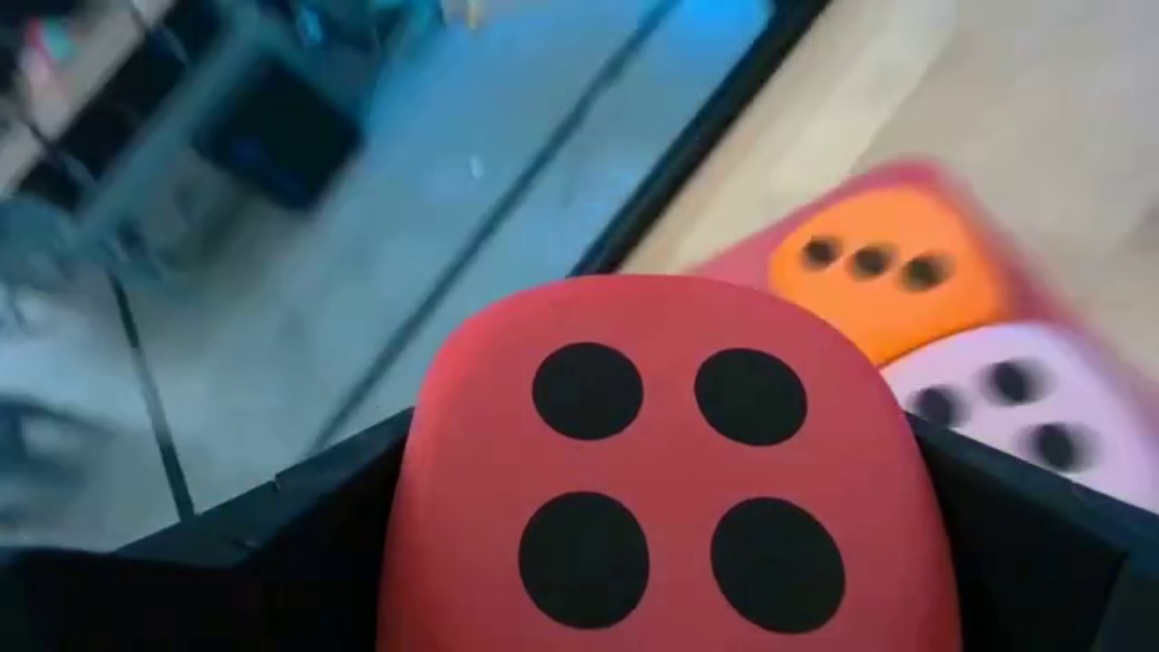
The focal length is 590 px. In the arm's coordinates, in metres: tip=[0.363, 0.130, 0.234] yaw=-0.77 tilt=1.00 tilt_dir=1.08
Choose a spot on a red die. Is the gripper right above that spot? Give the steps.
Red die: at (661, 469)
Going straight down, the gripper lands at: (638, 434)
Offset right in the image ~ 0.010 m
Offset up in the image ~ -0.014 m
Image right, in the arm's axes = (cos(yaw), sin(yaw)) = (cos(-0.77), sin(-0.77)) = (0.718, -0.696)
Image up, in the arm's axes = (-sin(yaw), cos(yaw)) = (0.696, 0.718)
Move = offset right * image right + offset up * image up = 0.010 * (0.718, -0.696) + (-0.014) * (0.696, 0.718) = (-0.003, -0.017) m
Goal = tip + move = (0.363, 0.130) + (-0.003, -0.017) = (0.360, 0.113) m
Length of the move = sqrt((-0.003)**2 + (-0.017)**2) = 0.017 m
Lined up (within 0.02 m)? 0.017 < 0.02, so yes
